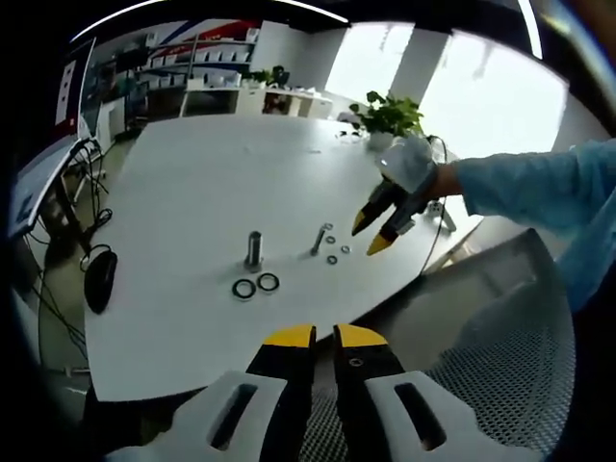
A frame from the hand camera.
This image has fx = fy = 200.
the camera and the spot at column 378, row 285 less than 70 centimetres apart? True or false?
true
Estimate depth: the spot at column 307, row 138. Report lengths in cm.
87.9 centimetres.
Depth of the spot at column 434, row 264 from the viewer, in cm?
Roughly 45.6 centimetres from the viewpoint.
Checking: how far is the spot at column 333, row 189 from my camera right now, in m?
I'd estimate 0.570 metres.
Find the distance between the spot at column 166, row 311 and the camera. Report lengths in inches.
Roughly 8.4 inches.
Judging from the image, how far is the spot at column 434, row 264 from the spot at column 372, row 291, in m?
0.228 metres
